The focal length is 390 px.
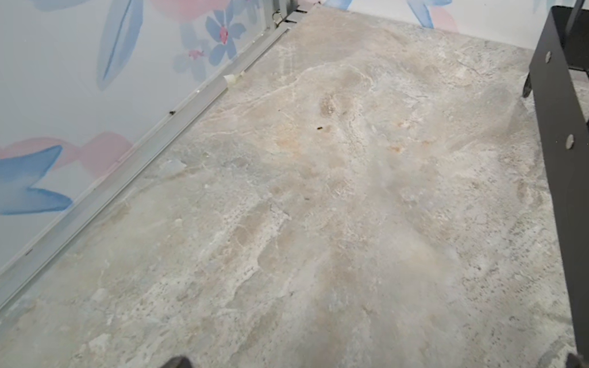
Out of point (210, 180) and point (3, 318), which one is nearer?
point (3, 318)

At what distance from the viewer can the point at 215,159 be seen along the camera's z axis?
0.285 metres

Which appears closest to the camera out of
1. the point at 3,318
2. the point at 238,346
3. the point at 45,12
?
the point at 238,346

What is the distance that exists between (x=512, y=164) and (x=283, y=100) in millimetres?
185

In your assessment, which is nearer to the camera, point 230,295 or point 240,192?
point 230,295

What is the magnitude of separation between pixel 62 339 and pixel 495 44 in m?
0.397

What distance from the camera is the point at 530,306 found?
0.185 metres

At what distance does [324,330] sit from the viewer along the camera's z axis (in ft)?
0.643

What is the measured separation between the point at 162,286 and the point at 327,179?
10.8 centimetres

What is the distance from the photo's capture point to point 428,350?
0.181 metres

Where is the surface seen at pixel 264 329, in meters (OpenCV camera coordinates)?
(-0.012, 0.066, 0.201)

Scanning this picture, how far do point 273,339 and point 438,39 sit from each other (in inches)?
12.38

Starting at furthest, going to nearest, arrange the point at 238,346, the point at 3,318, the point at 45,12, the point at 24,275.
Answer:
the point at 45,12 > the point at 24,275 > the point at 3,318 > the point at 238,346

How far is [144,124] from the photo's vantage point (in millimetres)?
363

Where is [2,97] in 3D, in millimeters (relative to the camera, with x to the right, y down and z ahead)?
(-170, -51, 276)

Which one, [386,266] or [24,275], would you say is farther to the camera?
[24,275]

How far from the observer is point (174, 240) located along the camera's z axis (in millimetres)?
245

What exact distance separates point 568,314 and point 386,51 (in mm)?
264

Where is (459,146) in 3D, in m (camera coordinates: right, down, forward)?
(0.122, -0.025, 0.266)

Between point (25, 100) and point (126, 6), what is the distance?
0.094m

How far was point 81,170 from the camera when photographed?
0.328m

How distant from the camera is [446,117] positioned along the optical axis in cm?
28.9

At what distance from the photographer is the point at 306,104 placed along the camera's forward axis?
1.032ft
